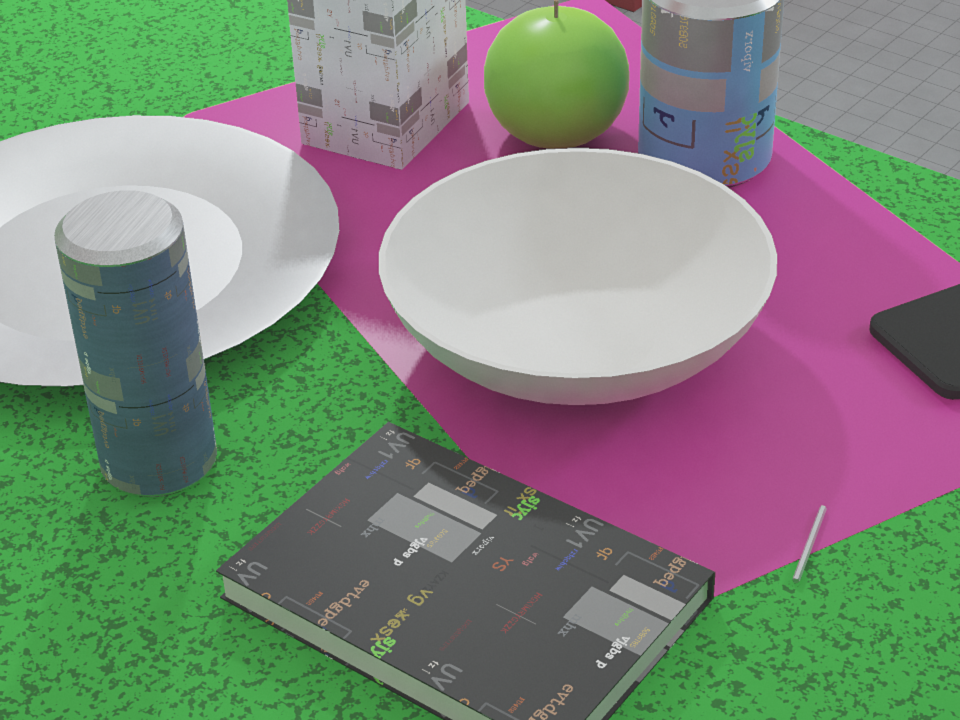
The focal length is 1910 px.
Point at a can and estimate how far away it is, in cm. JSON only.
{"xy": [138, 341], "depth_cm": 79.6}
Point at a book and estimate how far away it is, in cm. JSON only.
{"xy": [466, 587], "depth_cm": 78.1}
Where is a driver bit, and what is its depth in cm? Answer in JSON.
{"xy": [809, 544], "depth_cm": 81.4}
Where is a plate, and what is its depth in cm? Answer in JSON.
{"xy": [223, 202], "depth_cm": 103.1}
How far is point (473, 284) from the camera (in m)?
0.956
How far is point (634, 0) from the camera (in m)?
2.699
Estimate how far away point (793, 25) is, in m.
2.673
